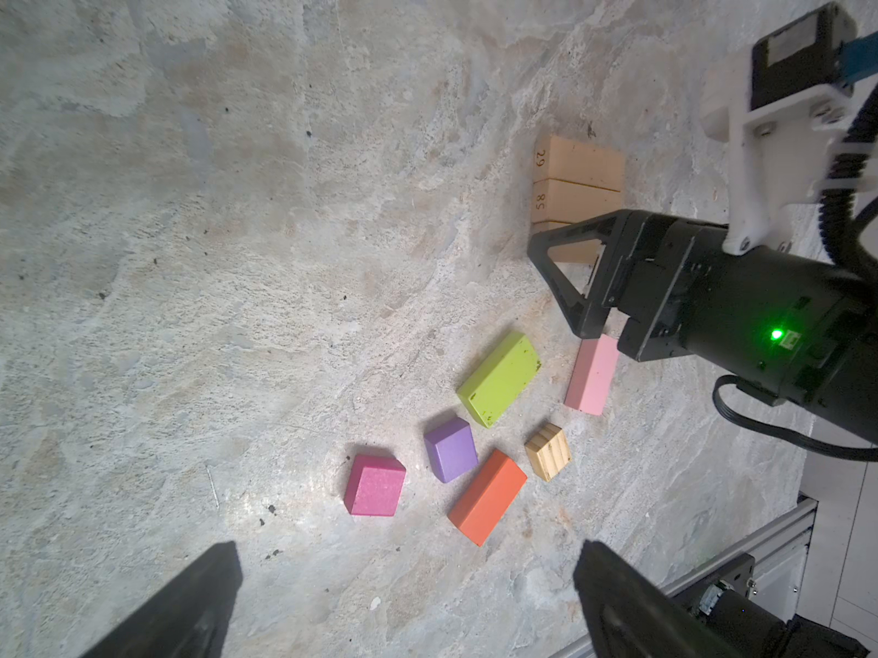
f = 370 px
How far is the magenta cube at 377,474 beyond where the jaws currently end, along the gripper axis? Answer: About 105 mm.
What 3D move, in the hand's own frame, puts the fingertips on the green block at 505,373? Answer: Right: 69 mm, down: 38 mm and forward: 156 mm.
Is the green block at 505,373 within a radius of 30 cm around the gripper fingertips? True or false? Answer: True.
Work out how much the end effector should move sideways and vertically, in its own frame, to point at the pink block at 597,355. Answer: Right: 153 mm and down: 46 mm.
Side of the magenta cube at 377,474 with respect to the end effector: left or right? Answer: Left.
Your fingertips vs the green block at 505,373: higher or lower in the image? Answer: Lower.
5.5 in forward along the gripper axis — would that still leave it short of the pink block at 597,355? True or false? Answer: True.
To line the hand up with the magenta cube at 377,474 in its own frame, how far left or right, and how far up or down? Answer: Left: 16 mm and down: 73 mm.
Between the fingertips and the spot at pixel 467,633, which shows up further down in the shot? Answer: The spot at pixel 467,633.
